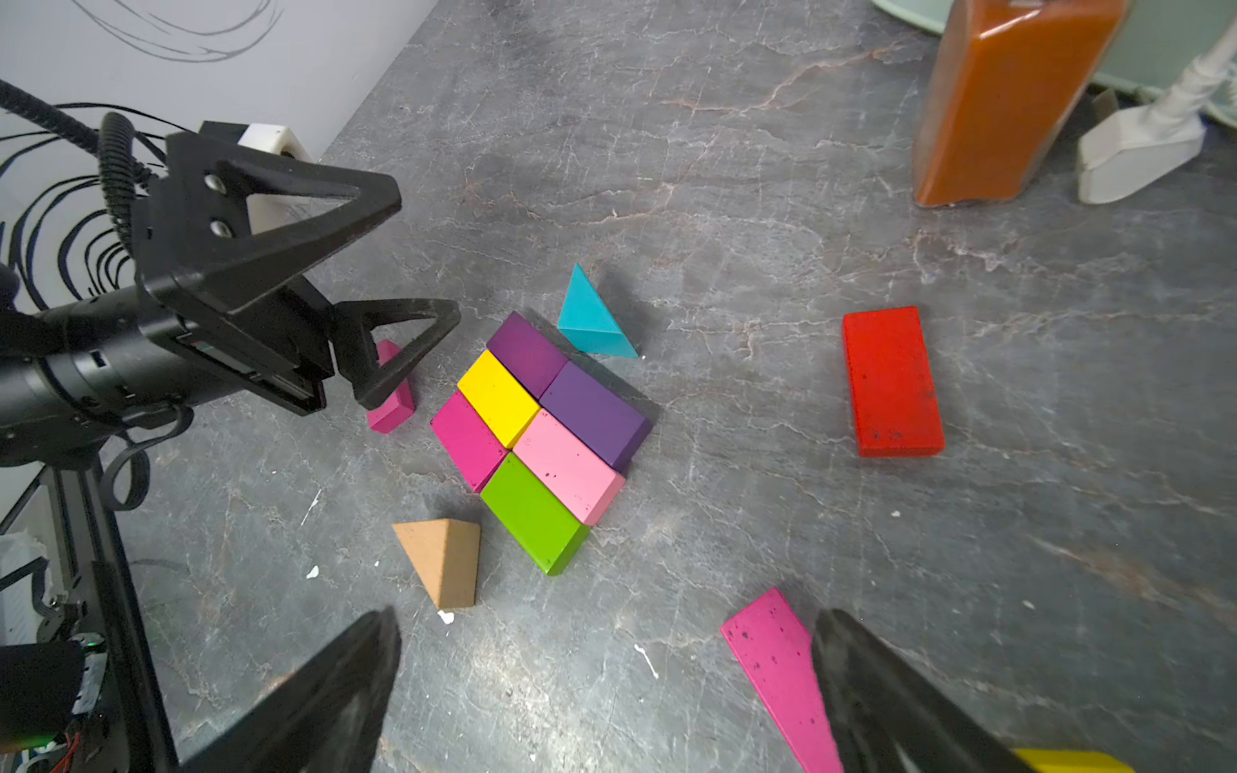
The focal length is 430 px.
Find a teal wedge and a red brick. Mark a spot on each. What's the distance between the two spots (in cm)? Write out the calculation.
Teal wedge: pixel (593, 321), depth ≈ 23.5 cm
Red brick: pixel (891, 382), depth ≈ 18.6 cm
Difference across the image ≈ 13.3 cm
Depth difference = 23.5 − 18.6 = 4.9 cm
Total distance = √(difference across the image² + depth difference²) = √(13.3² + 4.9²) = 14.2 cm
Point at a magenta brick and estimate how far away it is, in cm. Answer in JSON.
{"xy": [392, 417], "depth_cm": 29.8}
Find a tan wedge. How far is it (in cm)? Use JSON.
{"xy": [442, 558], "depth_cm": 22.2}
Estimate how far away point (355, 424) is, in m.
0.324
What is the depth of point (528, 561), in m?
0.235
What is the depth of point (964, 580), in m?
0.166
